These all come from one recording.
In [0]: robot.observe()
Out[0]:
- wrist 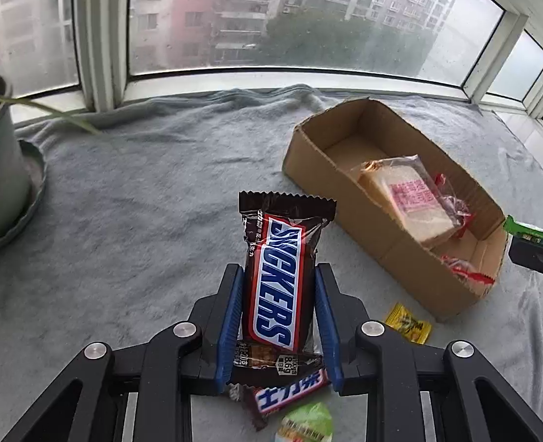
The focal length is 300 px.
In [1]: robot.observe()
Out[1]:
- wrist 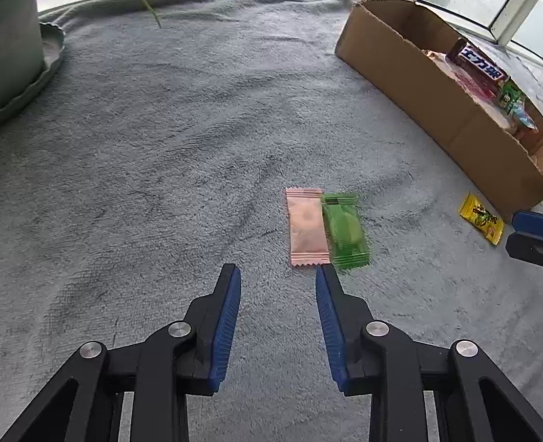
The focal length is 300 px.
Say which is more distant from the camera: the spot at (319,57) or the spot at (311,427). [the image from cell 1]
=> The more distant is the spot at (319,57).
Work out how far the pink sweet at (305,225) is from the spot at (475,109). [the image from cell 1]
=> That's roughly 7 inches.
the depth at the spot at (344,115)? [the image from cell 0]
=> It's about 14 inches away.
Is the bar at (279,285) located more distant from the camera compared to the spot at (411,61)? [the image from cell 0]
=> No.
